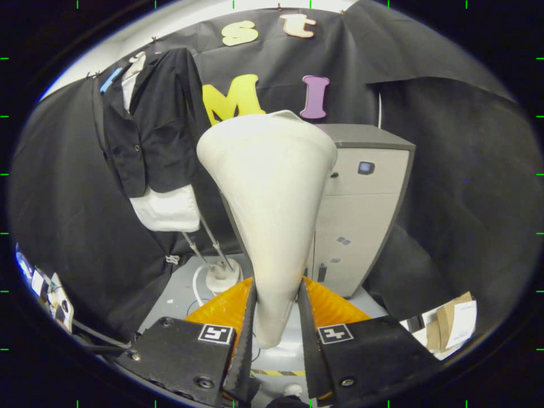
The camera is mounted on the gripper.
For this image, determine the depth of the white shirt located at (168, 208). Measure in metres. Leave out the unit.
0.573

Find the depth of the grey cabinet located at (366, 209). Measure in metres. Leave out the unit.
0.495

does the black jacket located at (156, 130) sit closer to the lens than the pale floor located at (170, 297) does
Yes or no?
yes

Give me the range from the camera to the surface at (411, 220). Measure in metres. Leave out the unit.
0.663

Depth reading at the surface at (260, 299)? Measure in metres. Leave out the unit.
0.120

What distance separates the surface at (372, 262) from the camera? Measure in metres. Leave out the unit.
0.638

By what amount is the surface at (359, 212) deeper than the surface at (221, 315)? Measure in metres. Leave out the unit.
0.421

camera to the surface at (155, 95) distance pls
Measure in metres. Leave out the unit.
0.384

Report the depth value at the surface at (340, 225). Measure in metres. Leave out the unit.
0.542

